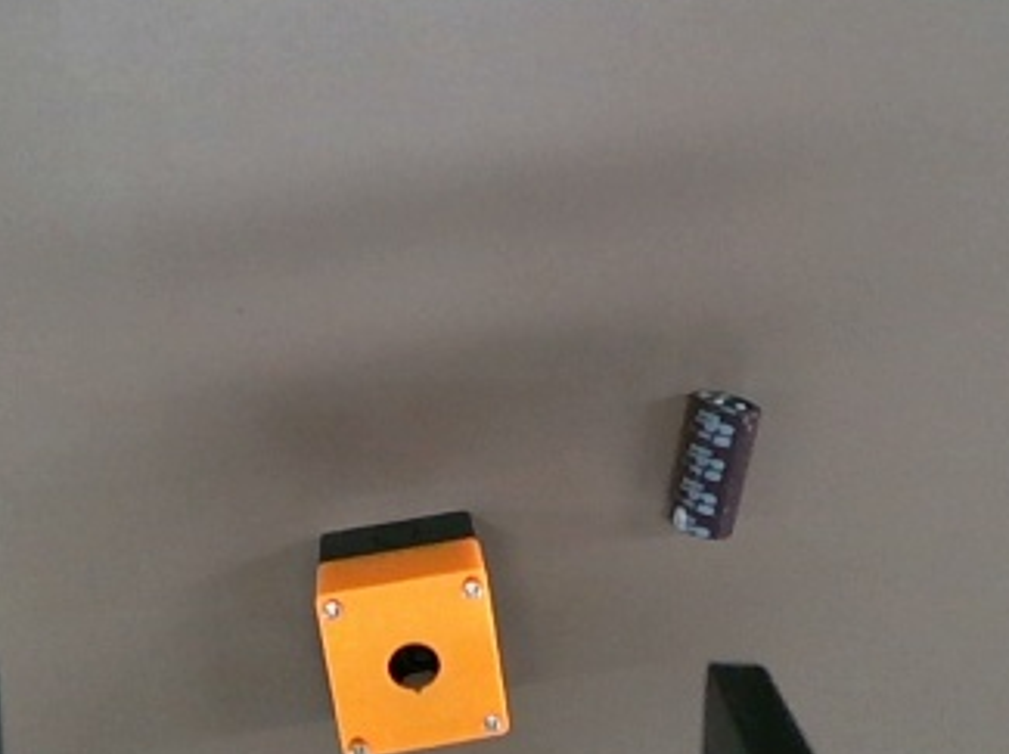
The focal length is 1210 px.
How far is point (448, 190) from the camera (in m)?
0.529
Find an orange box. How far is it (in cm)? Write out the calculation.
Location: (405, 591)
Opposite edges: (391, 526), (427, 746)
Size in pixels = √((427 − 391)² + (746 − 526)²) = 223 px
Real size ≈ 9.5 cm
Distance = focal length × real size ÷ size in pixels = 1210 × 9.5 ÷ 223 = 51.5 cm
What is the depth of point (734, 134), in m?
0.533
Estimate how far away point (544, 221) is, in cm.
53.5
